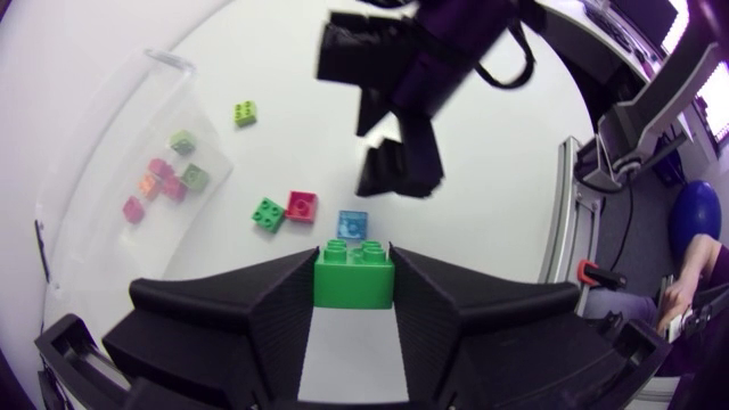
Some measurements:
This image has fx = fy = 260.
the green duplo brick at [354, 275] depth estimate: 9.3 centimeters
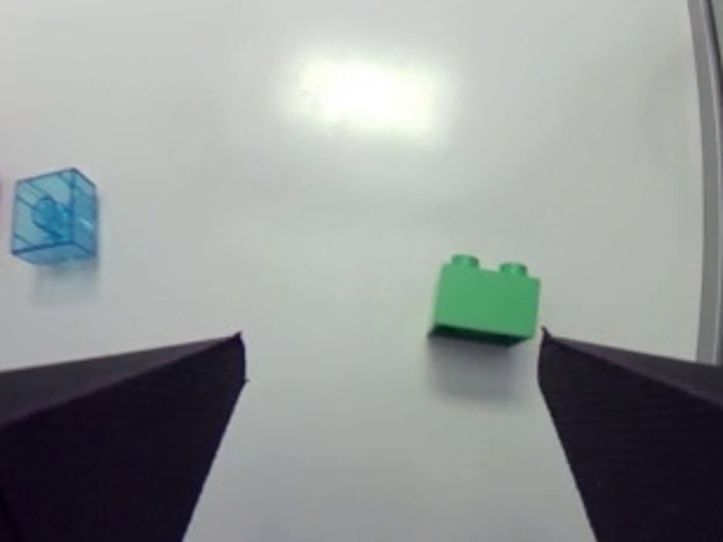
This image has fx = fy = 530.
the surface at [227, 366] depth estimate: 10.3 centimeters
